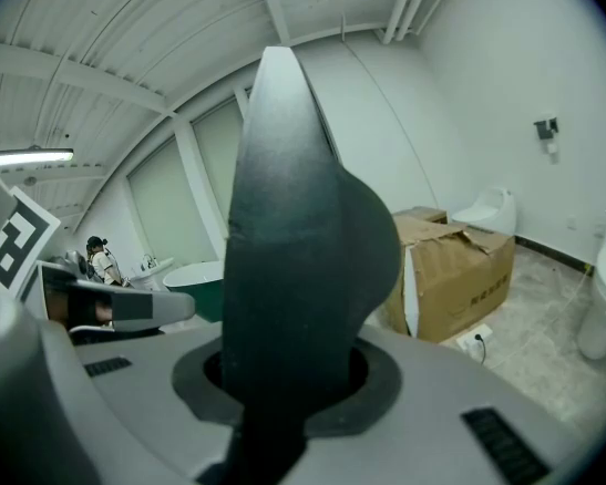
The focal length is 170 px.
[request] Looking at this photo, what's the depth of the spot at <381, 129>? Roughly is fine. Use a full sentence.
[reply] From where the picture was taken, the spot at <381, 129> is about 145 cm away.
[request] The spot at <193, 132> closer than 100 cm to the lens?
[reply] nope
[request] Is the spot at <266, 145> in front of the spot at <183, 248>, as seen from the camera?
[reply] yep
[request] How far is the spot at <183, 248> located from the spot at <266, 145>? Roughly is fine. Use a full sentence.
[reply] Taking depth into account, the spot at <183, 248> and the spot at <266, 145> are 283 cm apart.
